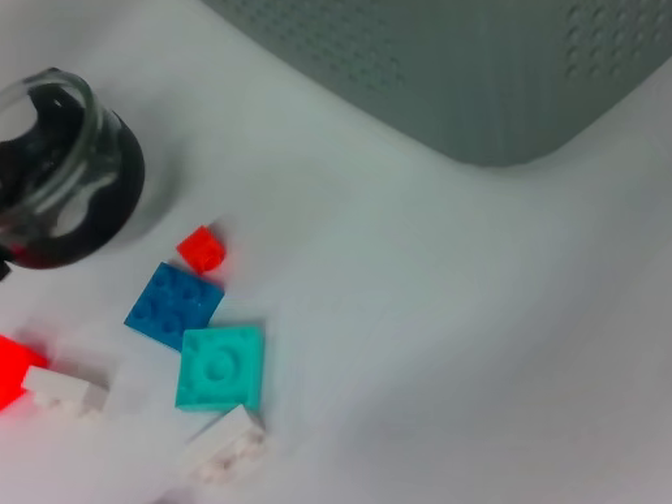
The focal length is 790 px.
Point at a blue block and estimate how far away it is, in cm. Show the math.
Pixel: (179, 301)
Edges: (143, 291), (208, 325)
Size in pixels = sqrt((208 - 143)^2 + (325 - 291)^2) = 73 px
Physical size: about 3.3 cm
Depth = focal length * physical size / size in pixels = 790 * 3.3 / 73 = 35.7 cm
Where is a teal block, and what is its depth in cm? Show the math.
Pixel: (222, 361)
Edges: (220, 328), (220, 410)
Size in pixels = 410 - 328 = 82 px
Physical size: about 3.2 cm
Depth = focal length * physical size / size in pixels = 790 * 3.2 / 82 = 30.8 cm
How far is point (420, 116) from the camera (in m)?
0.307
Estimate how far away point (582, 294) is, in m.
0.294
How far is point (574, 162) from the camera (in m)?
0.318
